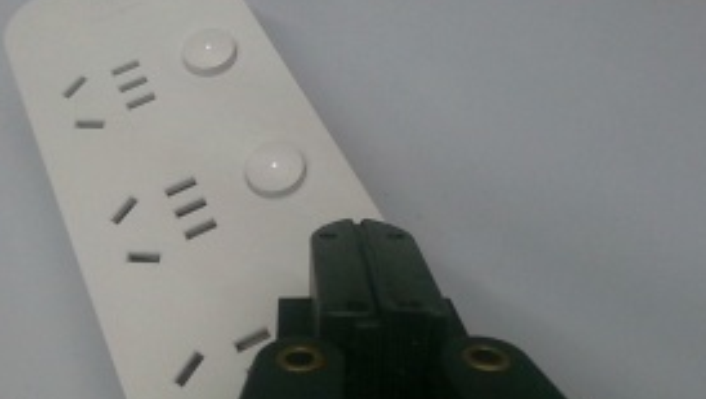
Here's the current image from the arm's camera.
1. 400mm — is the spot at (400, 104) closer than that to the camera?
Yes
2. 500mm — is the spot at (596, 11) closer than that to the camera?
Yes
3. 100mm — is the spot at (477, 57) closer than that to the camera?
No
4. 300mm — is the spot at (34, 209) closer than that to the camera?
Yes
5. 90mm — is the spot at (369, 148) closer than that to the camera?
No
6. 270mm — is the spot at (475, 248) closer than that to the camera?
Yes
